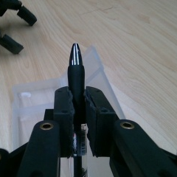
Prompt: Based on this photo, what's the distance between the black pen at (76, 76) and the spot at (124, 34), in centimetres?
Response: Approx. 29.0 cm.

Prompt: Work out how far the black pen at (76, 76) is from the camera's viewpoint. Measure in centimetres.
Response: Approx. 9.5 cm.

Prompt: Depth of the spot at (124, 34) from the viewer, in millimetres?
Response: Approx. 352 mm.

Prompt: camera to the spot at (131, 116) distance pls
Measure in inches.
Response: Approx. 9.4 in.

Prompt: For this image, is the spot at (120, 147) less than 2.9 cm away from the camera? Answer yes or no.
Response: No.

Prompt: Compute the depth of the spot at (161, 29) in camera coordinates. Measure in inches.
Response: Approx. 14.7 in.

